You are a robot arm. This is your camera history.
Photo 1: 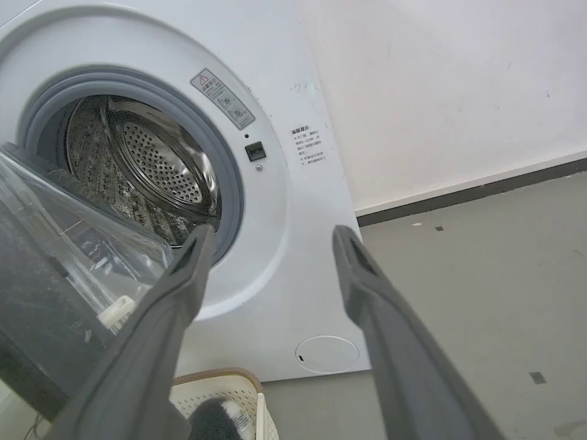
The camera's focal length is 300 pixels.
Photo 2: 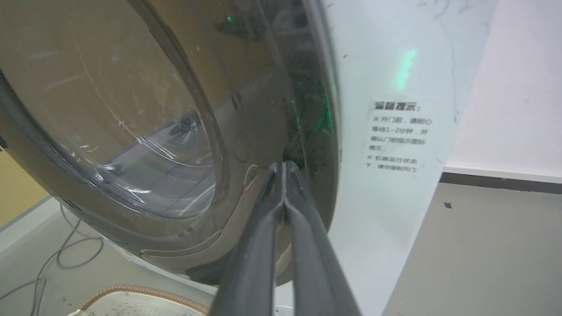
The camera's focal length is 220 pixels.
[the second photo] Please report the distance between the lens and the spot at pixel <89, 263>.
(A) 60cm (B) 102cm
(A)
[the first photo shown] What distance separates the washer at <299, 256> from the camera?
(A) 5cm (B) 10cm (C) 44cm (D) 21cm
(C)
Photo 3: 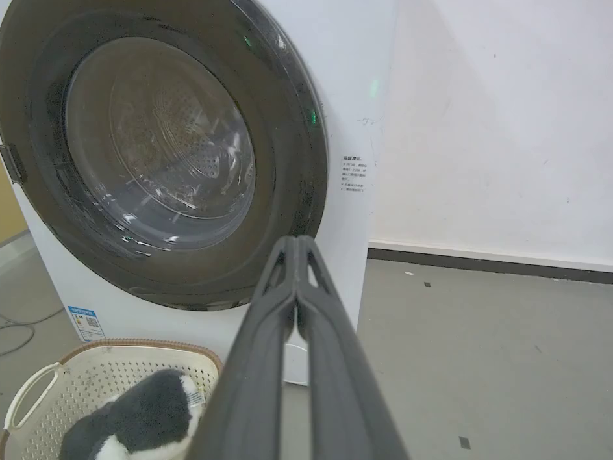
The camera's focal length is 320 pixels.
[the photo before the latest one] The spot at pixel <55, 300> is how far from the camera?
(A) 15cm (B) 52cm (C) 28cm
(B)
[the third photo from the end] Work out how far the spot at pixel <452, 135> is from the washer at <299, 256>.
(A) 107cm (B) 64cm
(B)
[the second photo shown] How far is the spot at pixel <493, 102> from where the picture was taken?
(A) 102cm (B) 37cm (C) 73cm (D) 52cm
(D)
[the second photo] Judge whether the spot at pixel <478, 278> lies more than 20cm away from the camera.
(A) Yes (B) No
(A)
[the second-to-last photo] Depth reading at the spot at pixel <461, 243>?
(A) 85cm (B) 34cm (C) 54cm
(C)
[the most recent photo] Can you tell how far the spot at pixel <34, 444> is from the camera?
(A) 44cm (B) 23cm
(A)
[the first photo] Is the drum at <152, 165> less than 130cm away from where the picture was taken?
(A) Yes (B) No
(A)
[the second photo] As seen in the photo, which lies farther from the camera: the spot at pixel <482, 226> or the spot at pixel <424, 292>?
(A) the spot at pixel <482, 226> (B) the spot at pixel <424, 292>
(A)
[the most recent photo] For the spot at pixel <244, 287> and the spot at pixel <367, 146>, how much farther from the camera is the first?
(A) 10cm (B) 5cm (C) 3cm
(A)
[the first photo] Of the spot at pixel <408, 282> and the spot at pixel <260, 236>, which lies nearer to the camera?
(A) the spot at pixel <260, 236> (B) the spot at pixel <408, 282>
(A)
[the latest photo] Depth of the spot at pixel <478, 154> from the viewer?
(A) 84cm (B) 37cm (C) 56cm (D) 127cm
(A)
